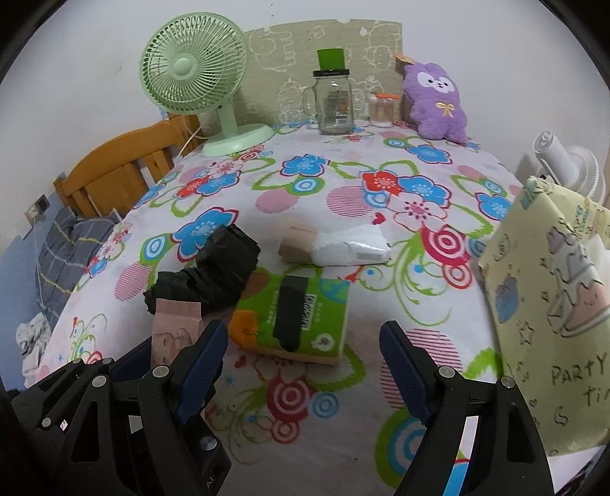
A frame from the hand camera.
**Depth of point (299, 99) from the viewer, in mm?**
From where the picture was taken, point (299, 99) is about 490 millimetres away.

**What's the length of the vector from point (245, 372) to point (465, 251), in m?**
In the real scene, point (245, 372) and point (465, 251) are separated by 0.212 metres, point to point.

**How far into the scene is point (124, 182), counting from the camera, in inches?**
From where the picture was taken, point (124, 182) is about 25.6 inches away.

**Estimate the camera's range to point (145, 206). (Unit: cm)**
The depth of point (145, 206) is 33.9 centimetres.

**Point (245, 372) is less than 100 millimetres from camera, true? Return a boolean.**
false

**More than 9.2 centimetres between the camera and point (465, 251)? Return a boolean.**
true

